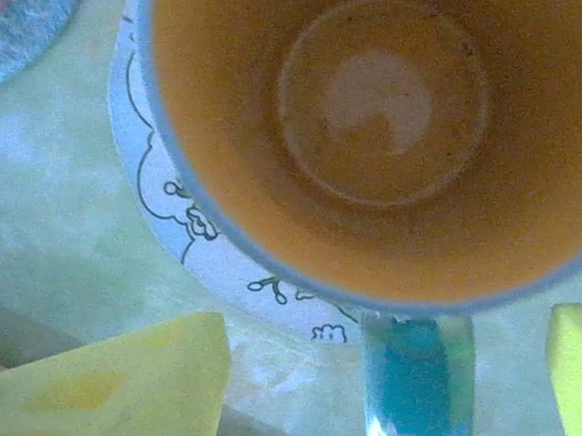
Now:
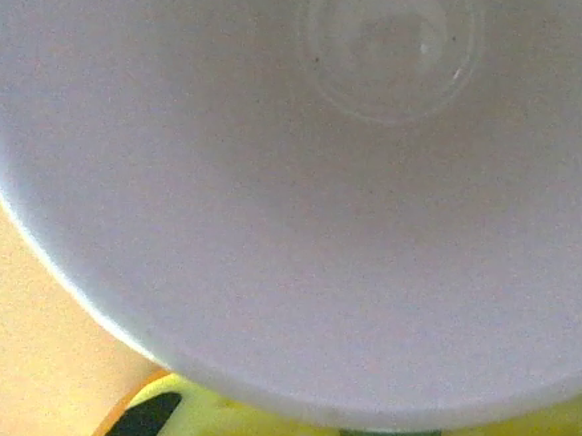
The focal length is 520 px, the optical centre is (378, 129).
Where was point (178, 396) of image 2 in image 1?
on the gripper
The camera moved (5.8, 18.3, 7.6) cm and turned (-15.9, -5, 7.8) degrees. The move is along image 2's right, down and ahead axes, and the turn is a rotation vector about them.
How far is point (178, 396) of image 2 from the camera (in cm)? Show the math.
In image 1: it moves with the camera, so can't triangulate
Estimated depth ≈ 6.2 cm
